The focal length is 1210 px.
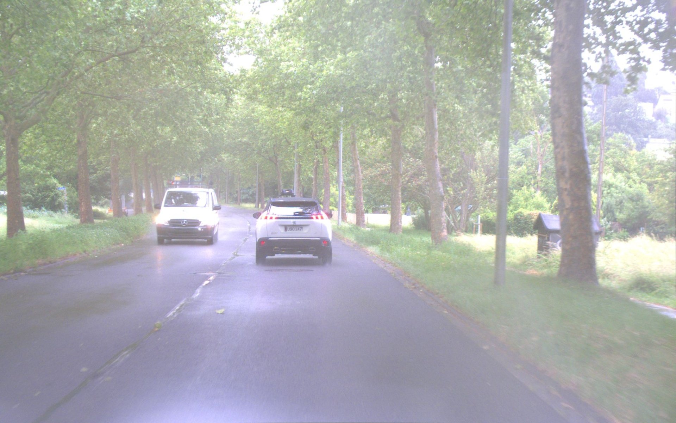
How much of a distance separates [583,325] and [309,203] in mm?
14497

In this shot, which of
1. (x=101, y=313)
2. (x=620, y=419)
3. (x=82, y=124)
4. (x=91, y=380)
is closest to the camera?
(x=620, y=419)

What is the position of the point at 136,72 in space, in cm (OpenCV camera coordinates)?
(-741, -498, 4495)

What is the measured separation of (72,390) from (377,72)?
32.3 meters

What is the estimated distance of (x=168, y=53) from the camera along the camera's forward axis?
4574cm

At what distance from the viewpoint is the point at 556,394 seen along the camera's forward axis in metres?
9.53

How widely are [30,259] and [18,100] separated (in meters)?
16.4

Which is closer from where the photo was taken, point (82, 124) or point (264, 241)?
point (264, 241)

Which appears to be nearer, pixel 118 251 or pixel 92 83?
pixel 118 251

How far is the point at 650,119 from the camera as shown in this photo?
782 centimetres

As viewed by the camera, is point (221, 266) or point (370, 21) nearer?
point (221, 266)

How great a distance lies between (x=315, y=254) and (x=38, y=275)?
6.56 meters

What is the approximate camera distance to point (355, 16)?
3831 centimetres

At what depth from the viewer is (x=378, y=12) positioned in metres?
38.8

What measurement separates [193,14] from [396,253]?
13.2 meters

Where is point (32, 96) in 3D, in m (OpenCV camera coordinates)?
(-9.58, -3.47, 38.08)

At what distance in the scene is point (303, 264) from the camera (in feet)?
89.5

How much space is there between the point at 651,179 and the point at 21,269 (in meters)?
17.6

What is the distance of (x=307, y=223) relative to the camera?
26.7 metres

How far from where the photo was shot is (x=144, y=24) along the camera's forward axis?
135ft

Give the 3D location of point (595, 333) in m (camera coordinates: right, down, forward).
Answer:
(2.58, 1.25, 12.00)

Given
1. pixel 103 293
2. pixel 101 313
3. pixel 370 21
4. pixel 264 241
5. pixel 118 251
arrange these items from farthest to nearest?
pixel 370 21
pixel 118 251
pixel 264 241
pixel 103 293
pixel 101 313

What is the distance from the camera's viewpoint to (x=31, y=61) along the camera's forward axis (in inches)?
1529
